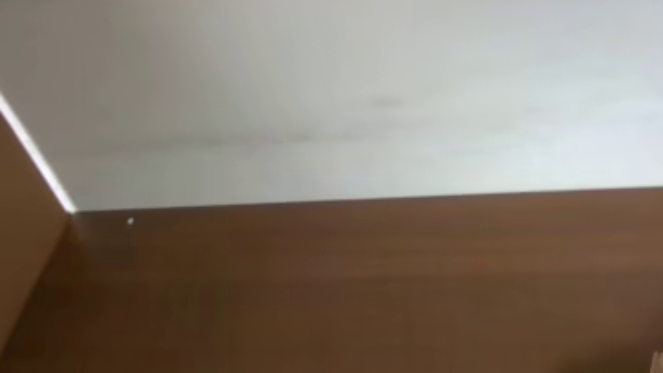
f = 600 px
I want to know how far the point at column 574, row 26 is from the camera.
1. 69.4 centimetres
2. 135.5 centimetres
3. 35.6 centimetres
1. 69.4 centimetres

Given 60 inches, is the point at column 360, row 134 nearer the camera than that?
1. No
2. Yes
2. Yes

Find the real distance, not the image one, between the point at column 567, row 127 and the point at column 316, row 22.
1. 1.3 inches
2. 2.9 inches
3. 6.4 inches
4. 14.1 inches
4. 14.1 inches

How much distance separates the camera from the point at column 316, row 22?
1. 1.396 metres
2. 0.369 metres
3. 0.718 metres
3. 0.718 metres

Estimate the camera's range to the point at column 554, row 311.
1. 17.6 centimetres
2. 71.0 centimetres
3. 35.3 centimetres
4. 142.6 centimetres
2. 71.0 centimetres

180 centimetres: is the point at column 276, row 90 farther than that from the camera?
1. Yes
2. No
2. No

